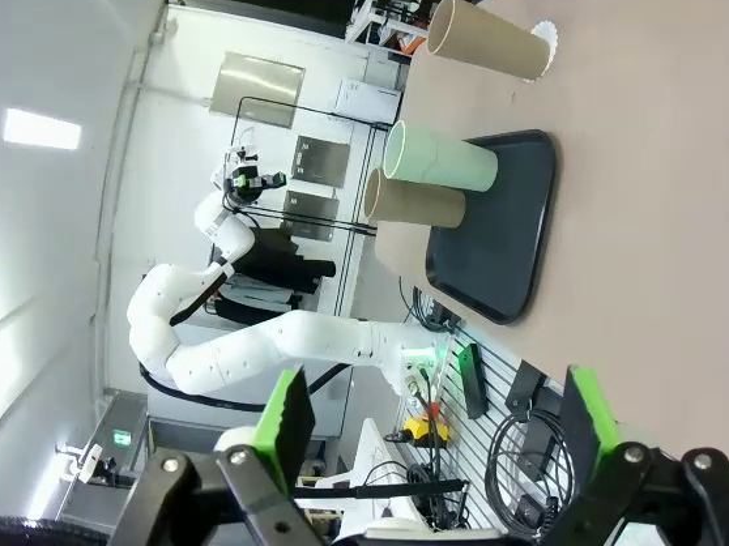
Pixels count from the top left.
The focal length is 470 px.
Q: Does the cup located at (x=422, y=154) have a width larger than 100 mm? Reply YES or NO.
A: NO.
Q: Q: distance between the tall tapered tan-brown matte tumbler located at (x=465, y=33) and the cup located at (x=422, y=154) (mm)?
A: About 180 mm.
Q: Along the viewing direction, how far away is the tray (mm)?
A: About 705 mm.
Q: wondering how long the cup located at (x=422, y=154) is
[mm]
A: About 175 mm.
